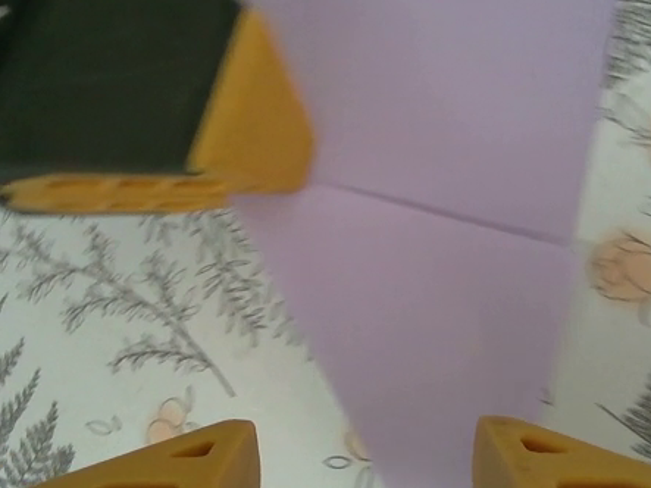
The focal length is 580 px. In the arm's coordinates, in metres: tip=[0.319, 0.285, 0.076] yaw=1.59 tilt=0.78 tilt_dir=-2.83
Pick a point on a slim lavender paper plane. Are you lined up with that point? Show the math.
Slim lavender paper plane: pixel (441, 16)
Where the gripper would land if lowered straight down: (432, 431)
Error right in the image ≈ 0.008 m
Error up in the image ≈ 0.121 m
Image right, in the arm's axes = (cos(yaw), sin(yaw)) = (cos(1.59), sin(1.59)) = (-0.019, 1.000)
Image up, in the arm's axes = (-sin(yaw), cos(yaw)) = (-1.000, -0.019)
Move = error right * image right + error up * image up = 0.008 * (-0.019, 1.000) + 0.121 * (-1.000, -0.019) = (-0.121, 0.006) m
Target = tip + move = (0.319, 0.285) + (-0.121, 0.006) = (0.198, 0.291) m
Distance to move = sqrt((-0.121)^2 + 0.006^2) = 0.121 m
Lined up (within 0.02 m)? 0.121 >= 0.02, so no
